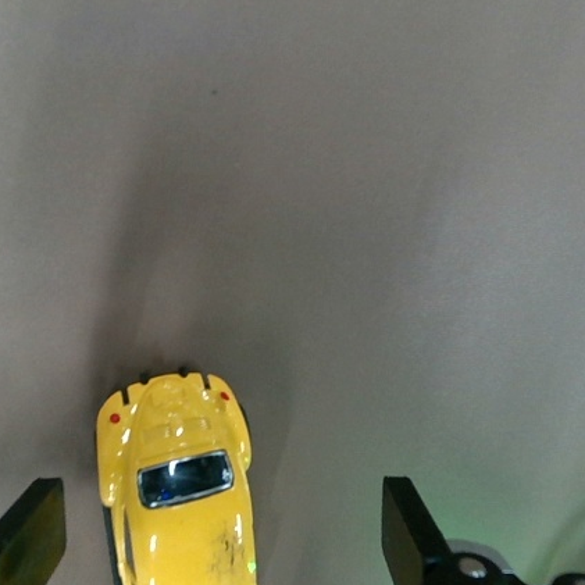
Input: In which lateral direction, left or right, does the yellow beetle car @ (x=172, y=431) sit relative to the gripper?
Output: Left.
